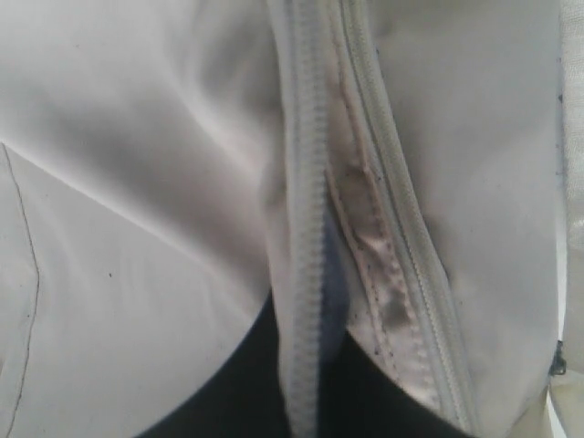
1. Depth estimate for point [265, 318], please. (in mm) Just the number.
97
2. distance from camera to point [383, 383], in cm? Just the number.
7.4
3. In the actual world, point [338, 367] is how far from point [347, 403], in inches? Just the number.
0.4
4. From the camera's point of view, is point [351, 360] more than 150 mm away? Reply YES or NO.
NO
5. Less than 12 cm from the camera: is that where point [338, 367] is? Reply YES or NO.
YES
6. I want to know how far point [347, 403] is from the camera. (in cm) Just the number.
6.7
